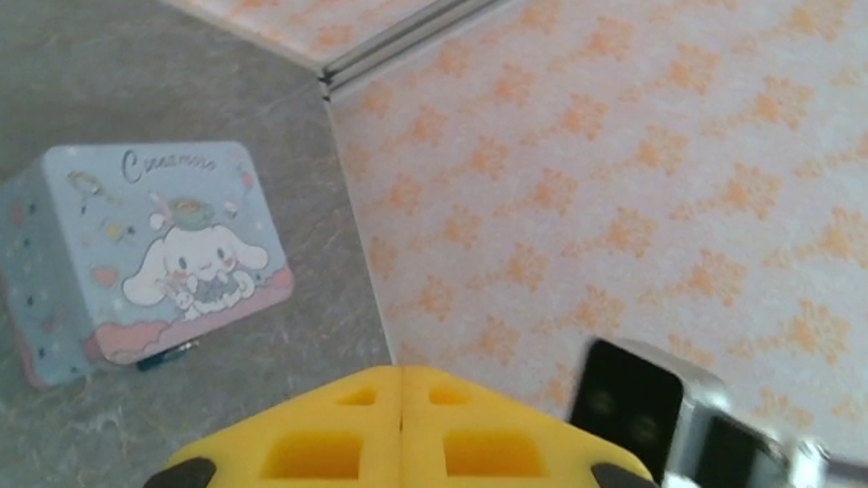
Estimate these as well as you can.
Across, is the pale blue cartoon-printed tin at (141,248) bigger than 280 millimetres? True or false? false
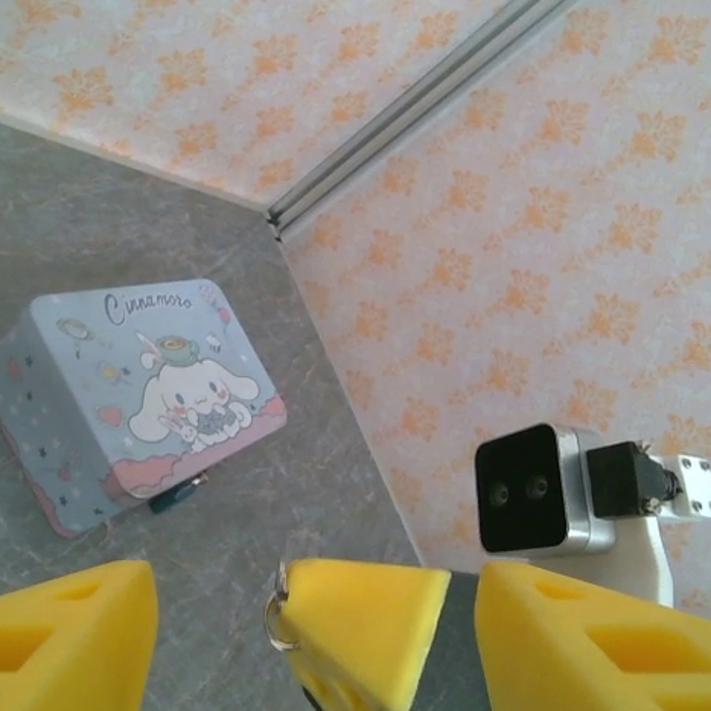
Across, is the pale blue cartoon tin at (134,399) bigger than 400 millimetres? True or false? false
